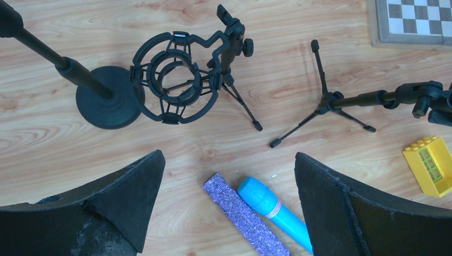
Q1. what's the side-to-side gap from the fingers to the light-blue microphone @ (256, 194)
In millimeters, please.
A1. Right 44 millimeters.

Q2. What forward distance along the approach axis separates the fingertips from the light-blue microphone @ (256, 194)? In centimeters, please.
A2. 7.3 centimeters.

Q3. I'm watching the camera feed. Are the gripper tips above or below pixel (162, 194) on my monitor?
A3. Above.

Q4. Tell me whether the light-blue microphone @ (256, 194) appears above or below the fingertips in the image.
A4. Below.

